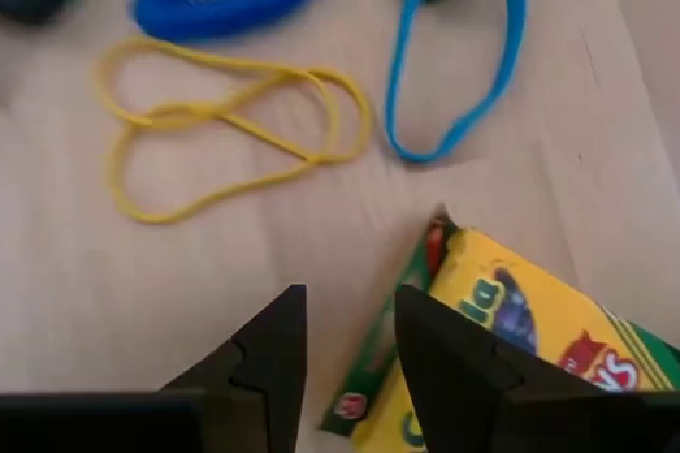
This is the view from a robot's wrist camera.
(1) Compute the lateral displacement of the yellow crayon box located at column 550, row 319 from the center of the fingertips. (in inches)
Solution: 2.2 inches to the right.
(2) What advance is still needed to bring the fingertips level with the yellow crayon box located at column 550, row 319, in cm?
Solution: 0.8 centimeters.
